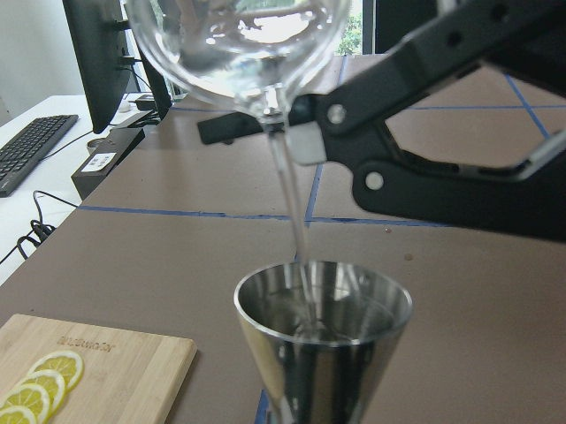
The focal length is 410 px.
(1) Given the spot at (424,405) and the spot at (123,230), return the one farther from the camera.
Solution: the spot at (123,230)
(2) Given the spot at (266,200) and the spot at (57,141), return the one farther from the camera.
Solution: the spot at (57,141)
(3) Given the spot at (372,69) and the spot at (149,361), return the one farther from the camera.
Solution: the spot at (149,361)
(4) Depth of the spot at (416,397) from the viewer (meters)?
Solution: 0.385m
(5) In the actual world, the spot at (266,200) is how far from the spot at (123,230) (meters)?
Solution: 0.228m
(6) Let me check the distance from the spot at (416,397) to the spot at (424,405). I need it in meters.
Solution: 0.010m
